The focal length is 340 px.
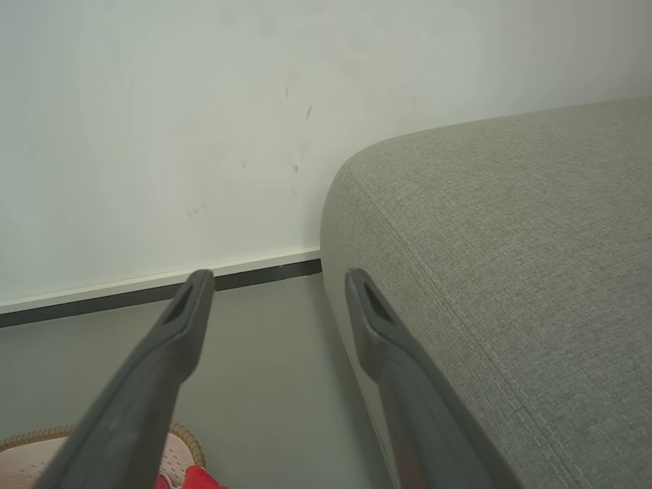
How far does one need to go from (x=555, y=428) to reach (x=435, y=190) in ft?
0.699

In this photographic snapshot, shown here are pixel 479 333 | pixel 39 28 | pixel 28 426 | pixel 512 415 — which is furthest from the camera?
pixel 28 426

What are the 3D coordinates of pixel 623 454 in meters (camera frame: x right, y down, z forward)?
(0.136, 0.095, 0.149)

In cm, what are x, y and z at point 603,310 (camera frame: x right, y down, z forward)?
(15.8, 3.8, 19.8)

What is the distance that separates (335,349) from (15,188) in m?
0.617

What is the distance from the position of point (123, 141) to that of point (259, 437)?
0.509 metres

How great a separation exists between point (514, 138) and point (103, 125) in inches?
22.09

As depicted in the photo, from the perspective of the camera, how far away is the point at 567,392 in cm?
17.4

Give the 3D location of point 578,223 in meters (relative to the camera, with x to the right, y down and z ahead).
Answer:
(0.181, -0.014, 0.253)

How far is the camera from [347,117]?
56.6 centimetres

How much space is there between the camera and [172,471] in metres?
0.362

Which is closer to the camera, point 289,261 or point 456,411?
point 456,411

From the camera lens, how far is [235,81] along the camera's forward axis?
500 mm

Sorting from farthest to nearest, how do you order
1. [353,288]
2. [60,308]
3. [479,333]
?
[60,308], [479,333], [353,288]

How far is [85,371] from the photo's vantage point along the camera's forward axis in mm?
552

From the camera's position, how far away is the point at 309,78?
521 millimetres

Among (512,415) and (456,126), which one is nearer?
(512,415)

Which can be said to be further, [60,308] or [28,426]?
[60,308]

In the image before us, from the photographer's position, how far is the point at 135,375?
6.4 centimetres

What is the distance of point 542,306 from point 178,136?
0.528 m

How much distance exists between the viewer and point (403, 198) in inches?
13.22

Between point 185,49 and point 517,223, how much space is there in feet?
1.555

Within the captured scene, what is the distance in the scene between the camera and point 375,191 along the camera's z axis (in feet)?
1.212
